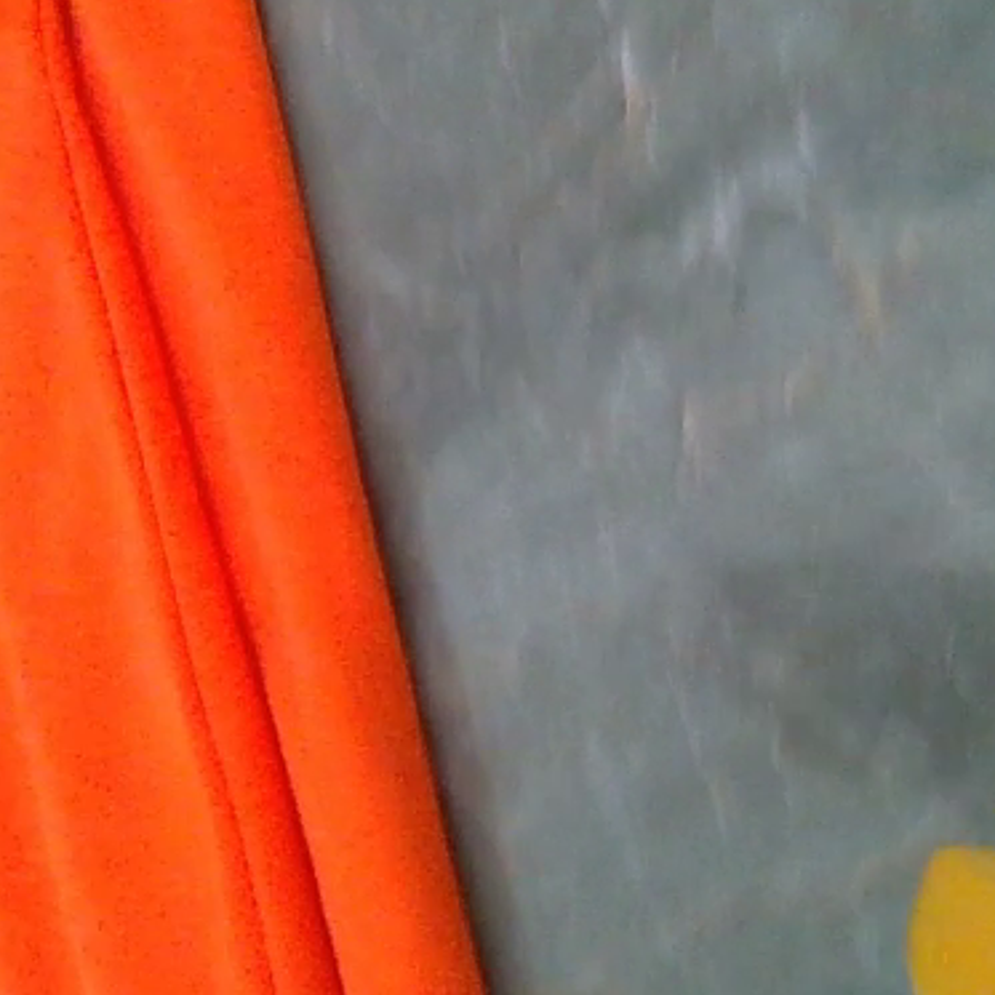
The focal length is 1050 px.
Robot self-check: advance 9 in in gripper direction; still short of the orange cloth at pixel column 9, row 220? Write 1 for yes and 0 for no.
0
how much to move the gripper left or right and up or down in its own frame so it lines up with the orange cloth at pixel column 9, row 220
Move 3.7 in to the left and 1.1 in up.
